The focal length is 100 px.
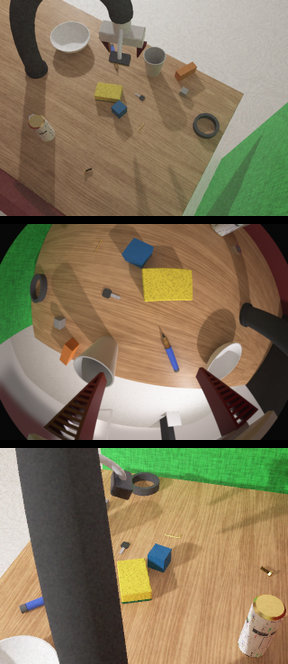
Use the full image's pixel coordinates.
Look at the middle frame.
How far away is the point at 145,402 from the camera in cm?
168.6

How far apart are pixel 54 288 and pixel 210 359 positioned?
20.29 inches

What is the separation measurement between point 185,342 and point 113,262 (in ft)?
0.896

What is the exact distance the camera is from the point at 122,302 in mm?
214

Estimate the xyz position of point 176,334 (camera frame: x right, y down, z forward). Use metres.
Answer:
(0.086, 0.007, 0.248)

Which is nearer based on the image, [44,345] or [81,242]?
[81,242]

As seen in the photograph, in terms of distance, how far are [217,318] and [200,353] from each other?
0.124 metres

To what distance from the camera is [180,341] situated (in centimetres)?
25.6

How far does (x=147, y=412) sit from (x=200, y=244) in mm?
2871

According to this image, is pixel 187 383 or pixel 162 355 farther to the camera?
pixel 187 383

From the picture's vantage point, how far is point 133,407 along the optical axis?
178.6 centimetres

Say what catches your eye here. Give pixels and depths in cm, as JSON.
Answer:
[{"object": "hex key", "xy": [98, 245], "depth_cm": 15.2}, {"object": "marker", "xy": [170, 354], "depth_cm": 25.1}, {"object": "cup", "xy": [101, 354], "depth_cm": 16.5}, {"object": "block", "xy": [137, 252], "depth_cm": 13.7}, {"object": "sponge", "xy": [167, 284], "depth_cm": 16.9}]

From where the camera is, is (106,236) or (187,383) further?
(187,383)

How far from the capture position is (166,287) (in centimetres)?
17.1

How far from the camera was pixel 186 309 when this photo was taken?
0.222 m

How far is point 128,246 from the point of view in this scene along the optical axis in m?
0.131

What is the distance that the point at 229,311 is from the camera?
0.220m

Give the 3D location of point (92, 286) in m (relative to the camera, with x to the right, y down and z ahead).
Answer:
(-0.121, -0.109, 0.196)
